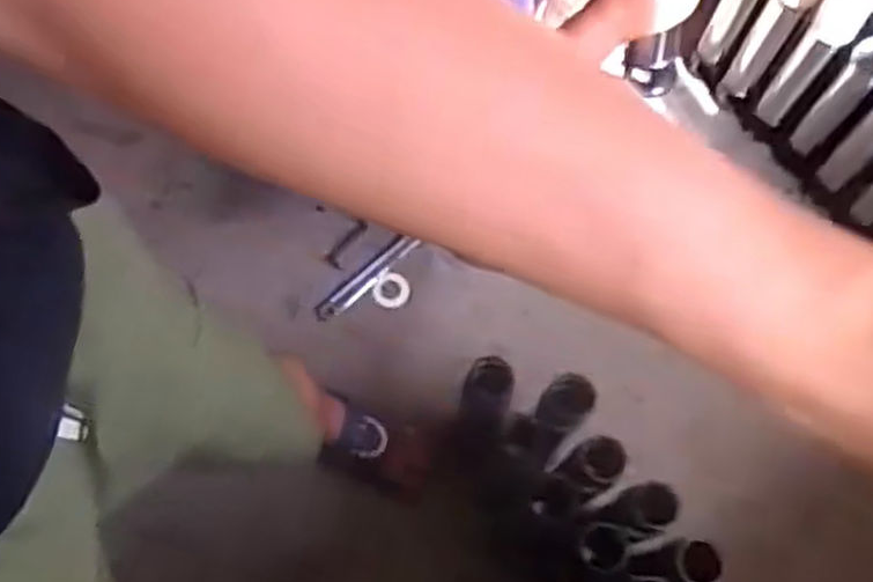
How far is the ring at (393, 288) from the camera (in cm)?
151.8
